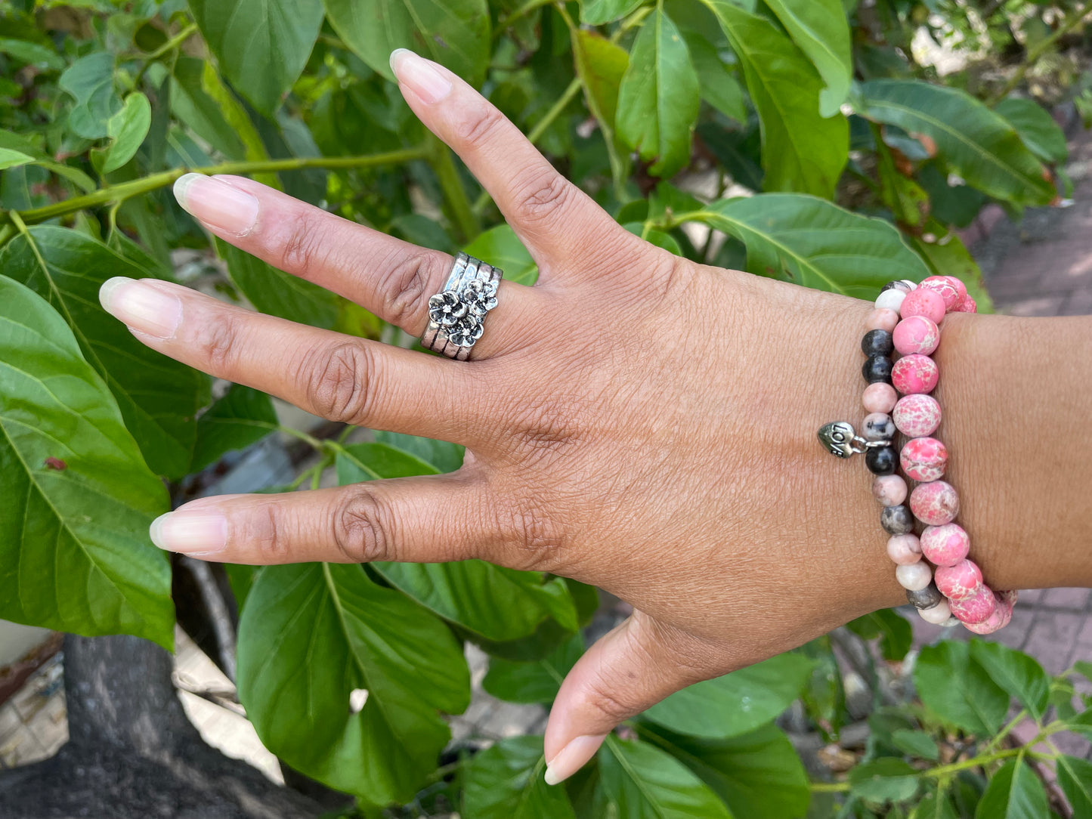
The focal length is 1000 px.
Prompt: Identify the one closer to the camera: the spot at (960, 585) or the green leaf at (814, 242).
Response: The spot at (960, 585).

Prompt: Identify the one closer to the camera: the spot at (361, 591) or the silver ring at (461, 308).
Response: The silver ring at (461, 308).

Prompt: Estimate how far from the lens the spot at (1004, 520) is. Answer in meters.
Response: Roughly 0.212 m.

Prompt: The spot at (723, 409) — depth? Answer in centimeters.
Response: Roughly 23.2 cm.

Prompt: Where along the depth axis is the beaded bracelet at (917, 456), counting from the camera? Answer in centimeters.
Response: Roughly 21.0 cm.

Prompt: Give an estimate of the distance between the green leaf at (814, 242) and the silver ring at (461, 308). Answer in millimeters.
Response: Roughly 107 mm.

